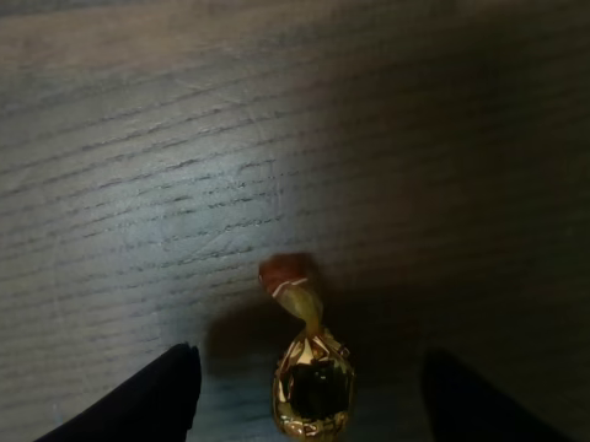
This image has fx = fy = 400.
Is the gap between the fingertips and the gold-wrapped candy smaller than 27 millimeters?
yes
